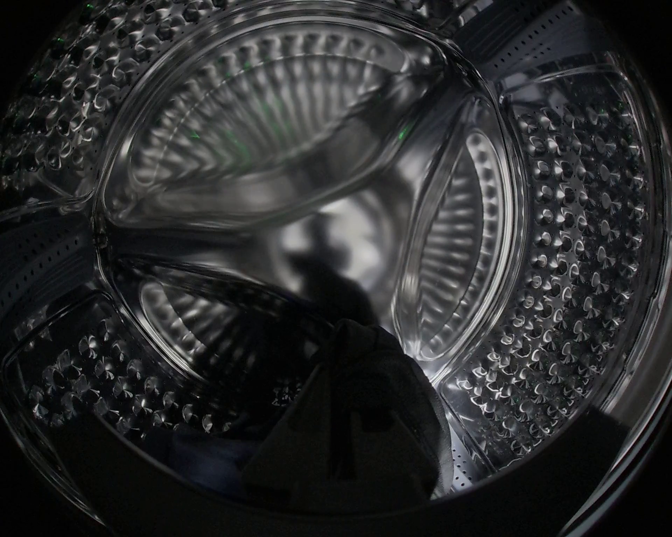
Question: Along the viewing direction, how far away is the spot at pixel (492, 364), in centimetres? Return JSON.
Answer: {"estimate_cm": 18.2}

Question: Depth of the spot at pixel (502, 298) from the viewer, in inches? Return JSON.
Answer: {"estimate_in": 7.7}

